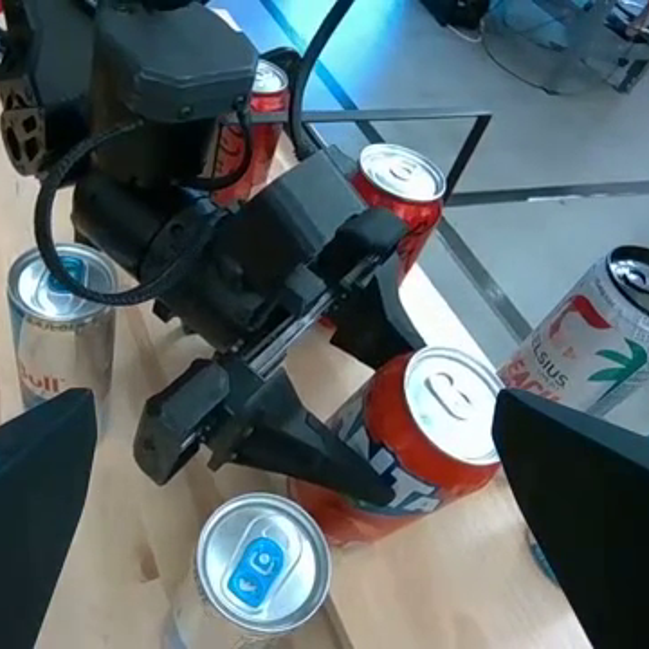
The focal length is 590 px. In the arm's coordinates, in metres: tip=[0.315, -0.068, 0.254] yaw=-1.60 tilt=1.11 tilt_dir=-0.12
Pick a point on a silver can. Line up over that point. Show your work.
Silver can: pixel (262, 563)
Where the gripper would land: (215, 623)
Error right in the picture: about 0.016 m
Error up in the picture: about 0.020 m
Picture right, in the arm's axes = (cos(yaw), sin(yaw)) = (cos(-1.60), sin(-1.60)) = (-0.029, -1.000)
Picture up, in the arm's axes = (-sin(yaw), cos(yaw)) = (1.000, -0.029)
Move = error right * picture right + error up * picture up = 0.016 * (-0.029, -1.000) + 0.020 * (1.000, -0.029) = (0.020, -0.017) m
New position = tip + move = (0.315, -0.068) + (0.020, -0.017) = (0.335, -0.085) m
Distance to move = sqrt(0.020^2 + (-0.017)^2) = 0.026 m
Lined up before moving (within 0.02 m)? 0.026 >= 0.02, so no
